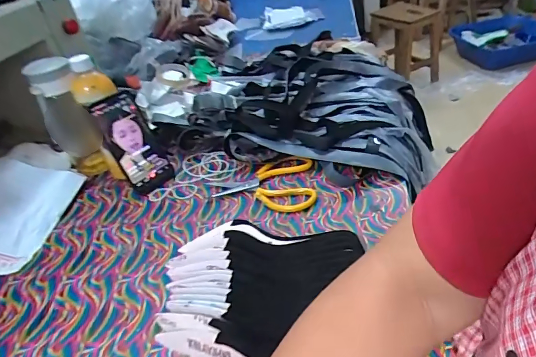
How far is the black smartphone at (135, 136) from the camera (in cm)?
66.2
